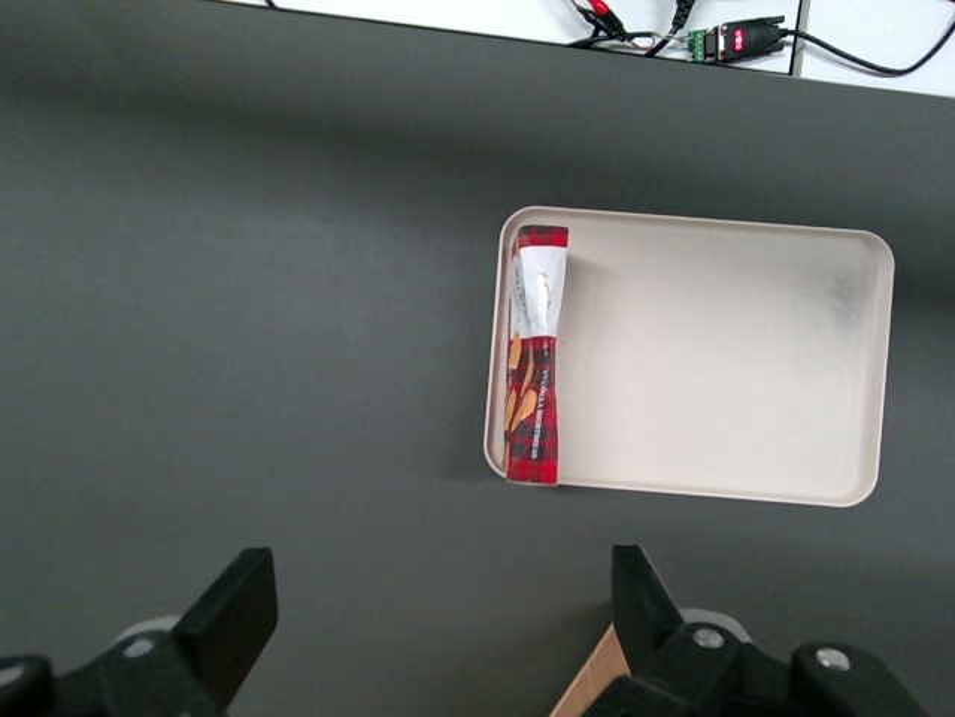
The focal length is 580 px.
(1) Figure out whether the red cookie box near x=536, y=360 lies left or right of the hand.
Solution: Right
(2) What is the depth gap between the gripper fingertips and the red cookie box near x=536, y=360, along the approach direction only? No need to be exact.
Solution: 31 centimeters
